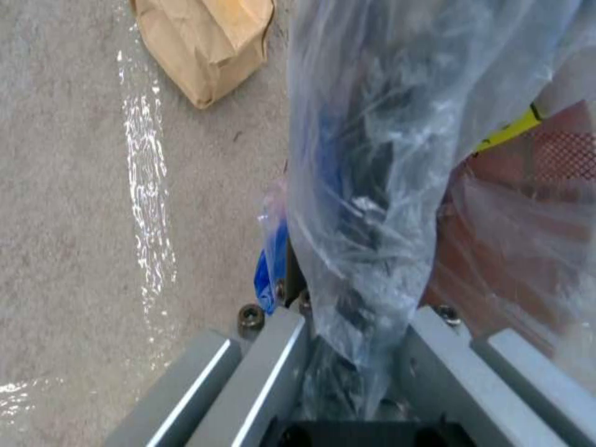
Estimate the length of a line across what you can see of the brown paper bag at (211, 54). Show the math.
True size ≈ 12.8 cm
Edges: (151, 54), (266, 54)
Apparent size = 266 - 151 = 115 px
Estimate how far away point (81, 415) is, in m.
0.354
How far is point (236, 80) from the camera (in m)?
0.349
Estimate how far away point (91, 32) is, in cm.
33.6
